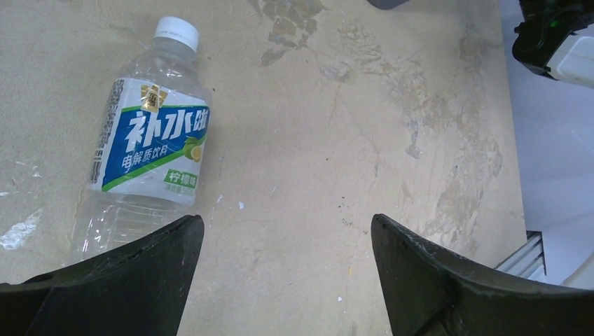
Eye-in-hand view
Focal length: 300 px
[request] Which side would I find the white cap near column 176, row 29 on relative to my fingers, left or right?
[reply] Left
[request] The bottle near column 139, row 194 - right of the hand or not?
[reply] No
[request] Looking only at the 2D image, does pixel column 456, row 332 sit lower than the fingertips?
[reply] Yes
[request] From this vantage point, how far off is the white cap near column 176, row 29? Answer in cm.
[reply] About 21.4 cm
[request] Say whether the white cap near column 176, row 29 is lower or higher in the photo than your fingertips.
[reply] Higher
